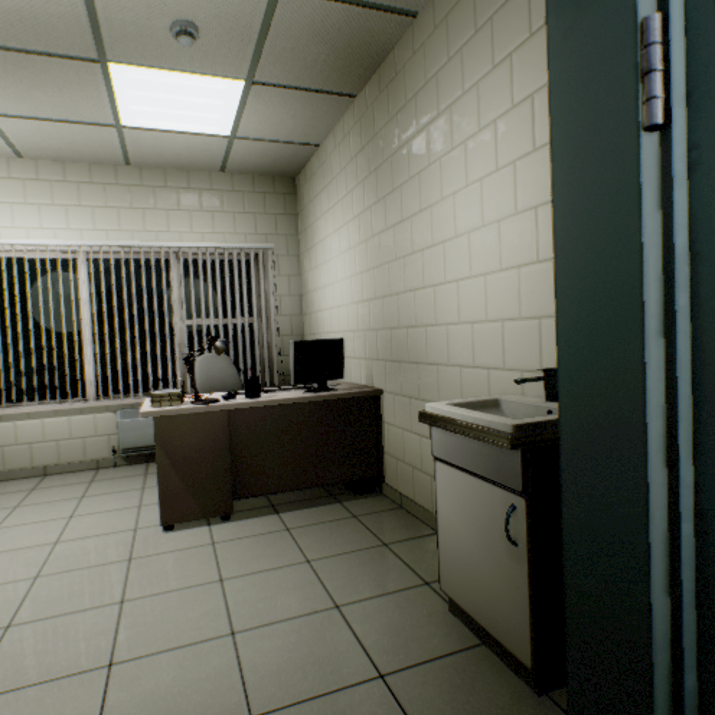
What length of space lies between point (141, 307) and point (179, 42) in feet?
10.1

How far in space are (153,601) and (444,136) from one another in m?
3.02

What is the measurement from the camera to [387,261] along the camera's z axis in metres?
3.52

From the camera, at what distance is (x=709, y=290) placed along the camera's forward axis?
0.79 meters

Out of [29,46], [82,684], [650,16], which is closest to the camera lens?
[650,16]

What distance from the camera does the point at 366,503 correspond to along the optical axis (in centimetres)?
361

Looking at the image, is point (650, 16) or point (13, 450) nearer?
point (650, 16)

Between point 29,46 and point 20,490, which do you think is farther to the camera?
point 20,490

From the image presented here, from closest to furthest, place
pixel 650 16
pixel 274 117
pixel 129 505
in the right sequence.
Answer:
pixel 650 16
pixel 129 505
pixel 274 117

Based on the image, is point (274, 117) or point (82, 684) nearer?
point (82, 684)

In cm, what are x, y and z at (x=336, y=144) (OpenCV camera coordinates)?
(-21, -201, 433)

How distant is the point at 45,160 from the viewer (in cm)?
464

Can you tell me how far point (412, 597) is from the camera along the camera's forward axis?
7.60ft

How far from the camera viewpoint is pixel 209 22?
2.80 metres

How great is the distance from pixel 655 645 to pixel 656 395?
1.49 ft

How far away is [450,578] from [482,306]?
1.36m

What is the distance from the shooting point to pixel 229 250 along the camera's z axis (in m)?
5.36

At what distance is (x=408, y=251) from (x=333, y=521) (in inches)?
77.6

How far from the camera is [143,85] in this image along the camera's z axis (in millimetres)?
3417

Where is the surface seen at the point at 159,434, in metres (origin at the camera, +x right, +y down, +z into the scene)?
(-1.38, 0.53, 3.14)

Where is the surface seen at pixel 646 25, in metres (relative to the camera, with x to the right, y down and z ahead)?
(0.48, -0.56, 0.79)

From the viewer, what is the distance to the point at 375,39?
3098mm

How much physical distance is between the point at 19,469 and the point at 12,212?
265 cm
